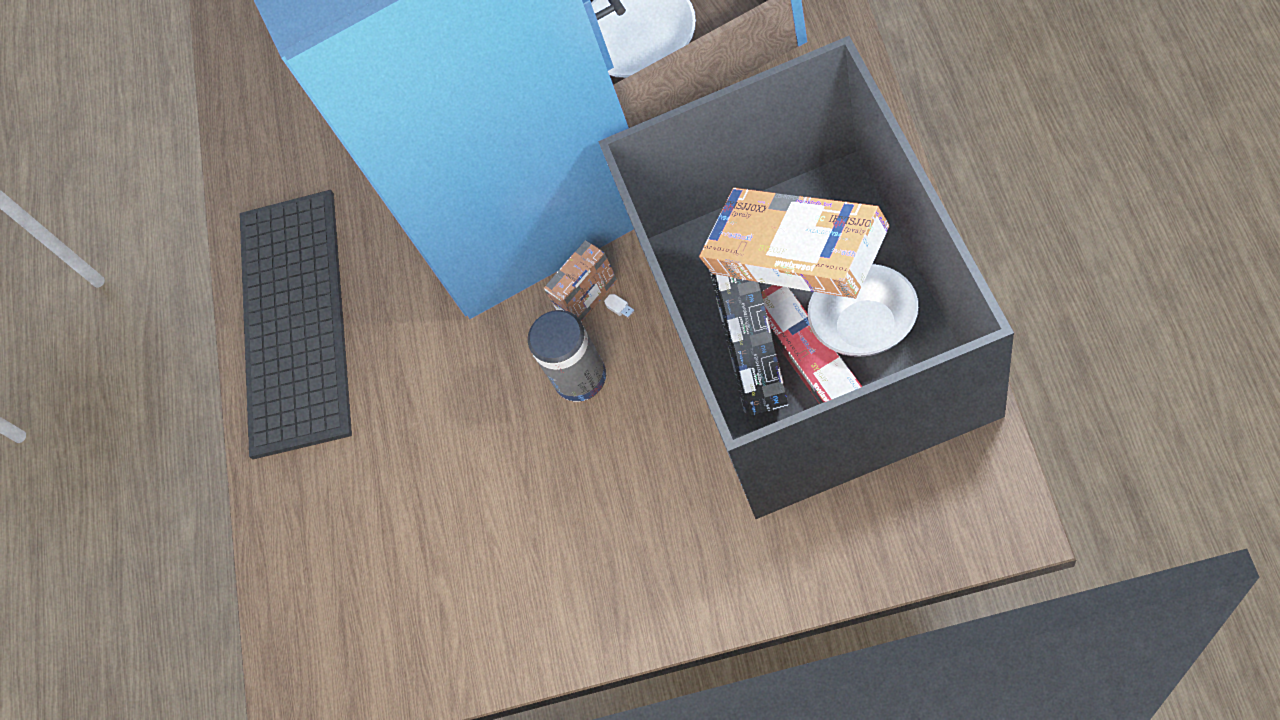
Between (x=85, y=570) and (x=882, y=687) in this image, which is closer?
(x=882, y=687)

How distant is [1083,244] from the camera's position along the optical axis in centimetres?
262.6

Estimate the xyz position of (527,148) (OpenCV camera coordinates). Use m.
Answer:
(-0.123, -0.231, 1.498)

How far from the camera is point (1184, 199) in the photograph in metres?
2.623

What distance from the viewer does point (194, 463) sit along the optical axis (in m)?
2.818

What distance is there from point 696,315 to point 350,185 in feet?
1.721

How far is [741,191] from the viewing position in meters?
1.514

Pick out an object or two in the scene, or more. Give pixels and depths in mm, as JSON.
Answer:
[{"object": "bowl", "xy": [866, 315], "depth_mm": 1581}]

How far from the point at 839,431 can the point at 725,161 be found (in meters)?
0.396

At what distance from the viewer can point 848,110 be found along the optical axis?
1.622m

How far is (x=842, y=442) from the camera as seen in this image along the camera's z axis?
4.680ft

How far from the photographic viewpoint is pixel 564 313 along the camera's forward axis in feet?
5.098

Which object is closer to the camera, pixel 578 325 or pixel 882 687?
pixel 882 687

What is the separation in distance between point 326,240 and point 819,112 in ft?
2.164

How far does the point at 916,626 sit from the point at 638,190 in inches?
44.55

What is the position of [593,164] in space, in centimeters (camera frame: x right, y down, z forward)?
(-5.3, -22.4, 157.7)

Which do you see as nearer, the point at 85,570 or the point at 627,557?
the point at 627,557

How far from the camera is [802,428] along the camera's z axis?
135.7cm
